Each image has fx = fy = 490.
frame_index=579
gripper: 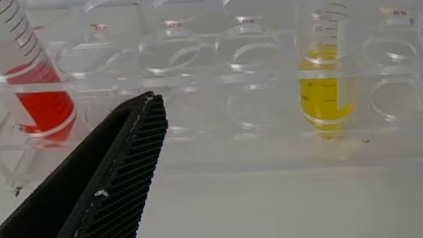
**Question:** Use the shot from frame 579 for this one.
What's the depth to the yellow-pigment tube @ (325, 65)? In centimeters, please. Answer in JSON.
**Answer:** {"answer_cm": 20.9}

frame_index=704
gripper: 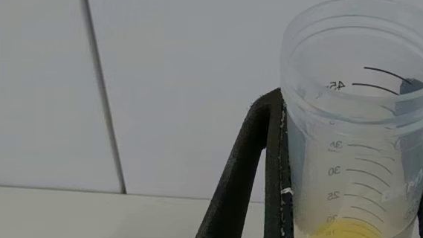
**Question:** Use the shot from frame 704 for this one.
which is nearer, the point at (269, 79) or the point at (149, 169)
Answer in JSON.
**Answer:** {"answer": "point at (269, 79)"}

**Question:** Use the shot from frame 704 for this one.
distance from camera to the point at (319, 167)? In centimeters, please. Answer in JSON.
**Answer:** {"answer_cm": 8.4}

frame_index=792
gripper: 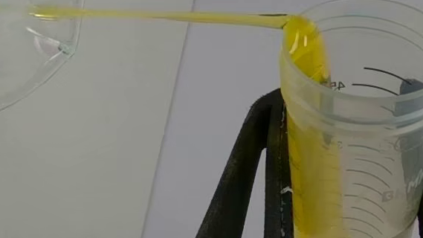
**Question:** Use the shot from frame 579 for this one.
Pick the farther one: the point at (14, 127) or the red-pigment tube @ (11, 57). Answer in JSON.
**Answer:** {"answer": "point at (14, 127)"}

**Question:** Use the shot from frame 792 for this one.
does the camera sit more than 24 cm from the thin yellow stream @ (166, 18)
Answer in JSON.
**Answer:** {"answer": true}

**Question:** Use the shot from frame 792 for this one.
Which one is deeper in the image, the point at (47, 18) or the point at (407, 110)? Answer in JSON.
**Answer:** {"answer": "point at (47, 18)"}

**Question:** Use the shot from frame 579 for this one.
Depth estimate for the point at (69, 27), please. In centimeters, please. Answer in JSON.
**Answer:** {"answer_cm": 28.0}

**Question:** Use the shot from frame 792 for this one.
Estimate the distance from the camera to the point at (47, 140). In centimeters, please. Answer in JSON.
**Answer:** {"answer_cm": 28.3}

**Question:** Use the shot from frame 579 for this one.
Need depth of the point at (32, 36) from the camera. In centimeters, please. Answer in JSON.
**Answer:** {"answer_cm": 24.1}

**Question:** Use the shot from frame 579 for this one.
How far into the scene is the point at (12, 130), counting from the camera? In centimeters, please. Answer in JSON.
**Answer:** {"answer_cm": 26.9}

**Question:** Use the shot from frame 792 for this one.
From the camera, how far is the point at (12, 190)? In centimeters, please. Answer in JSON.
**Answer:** {"answer_cm": 26.5}

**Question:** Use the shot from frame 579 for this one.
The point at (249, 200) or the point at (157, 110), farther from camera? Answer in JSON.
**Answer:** {"answer": "point at (249, 200)"}

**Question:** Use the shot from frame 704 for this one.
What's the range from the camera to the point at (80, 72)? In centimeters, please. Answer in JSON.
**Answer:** {"answer_cm": 34.1}

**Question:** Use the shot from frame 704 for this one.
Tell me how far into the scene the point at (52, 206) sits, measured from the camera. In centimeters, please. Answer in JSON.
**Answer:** {"answer_cm": 41.4}

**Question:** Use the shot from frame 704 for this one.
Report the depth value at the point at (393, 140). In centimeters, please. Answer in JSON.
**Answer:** {"answer_cm": 7.6}

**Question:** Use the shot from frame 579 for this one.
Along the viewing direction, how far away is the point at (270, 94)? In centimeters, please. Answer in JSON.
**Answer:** {"answer_cm": 26.7}

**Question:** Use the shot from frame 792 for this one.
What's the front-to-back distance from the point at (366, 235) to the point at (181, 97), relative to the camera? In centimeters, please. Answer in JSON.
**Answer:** {"answer_cm": 28.7}

